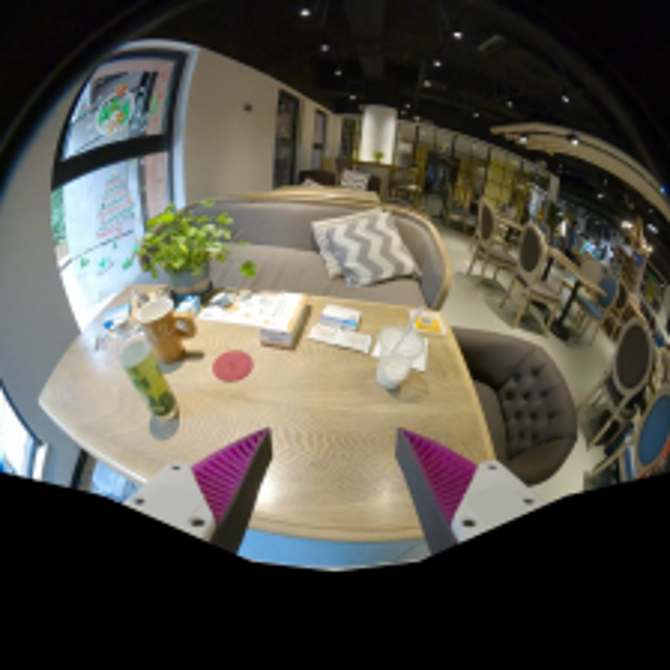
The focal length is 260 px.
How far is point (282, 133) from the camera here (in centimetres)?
309.4

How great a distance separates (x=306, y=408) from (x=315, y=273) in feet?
3.29

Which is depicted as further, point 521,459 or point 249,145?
point 249,145

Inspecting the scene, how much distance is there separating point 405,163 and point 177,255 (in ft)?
19.14

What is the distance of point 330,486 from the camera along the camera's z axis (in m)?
0.35

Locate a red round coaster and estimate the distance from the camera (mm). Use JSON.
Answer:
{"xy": [231, 366], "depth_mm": 528}

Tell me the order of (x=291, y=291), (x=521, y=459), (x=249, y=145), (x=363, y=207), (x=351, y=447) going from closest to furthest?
(x=351, y=447) → (x=521, y=459) → (x=291, y=291) → (x=363, y=207) → (x=249, y=145)

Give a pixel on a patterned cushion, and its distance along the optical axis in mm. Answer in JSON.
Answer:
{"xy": [366, 246], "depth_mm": 1299}

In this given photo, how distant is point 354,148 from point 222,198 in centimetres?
475.7

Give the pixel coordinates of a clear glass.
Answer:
(151, 384)

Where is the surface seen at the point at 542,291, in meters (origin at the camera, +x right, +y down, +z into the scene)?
(1.901, -0.386, 1.813)

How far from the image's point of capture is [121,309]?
0.60 metres

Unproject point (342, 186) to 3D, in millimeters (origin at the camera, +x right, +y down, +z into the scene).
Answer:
(88, -2221, 3522)

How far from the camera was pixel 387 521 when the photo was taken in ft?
1.01

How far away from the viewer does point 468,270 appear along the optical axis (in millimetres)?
2930

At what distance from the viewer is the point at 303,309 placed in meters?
0.65

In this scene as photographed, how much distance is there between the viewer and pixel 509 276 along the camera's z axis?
10.225 feet

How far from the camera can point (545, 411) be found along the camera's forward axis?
0.60 meters

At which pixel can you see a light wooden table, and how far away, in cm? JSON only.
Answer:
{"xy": [315, 420], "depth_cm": 44.9}

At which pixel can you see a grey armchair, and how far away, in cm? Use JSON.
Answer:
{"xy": [524, 399], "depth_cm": 72.0}

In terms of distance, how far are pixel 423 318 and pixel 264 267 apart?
956 mm

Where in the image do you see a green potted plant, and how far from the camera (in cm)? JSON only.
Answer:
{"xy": [186, 243], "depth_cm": 57.9}

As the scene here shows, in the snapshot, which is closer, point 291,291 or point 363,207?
point 291,291
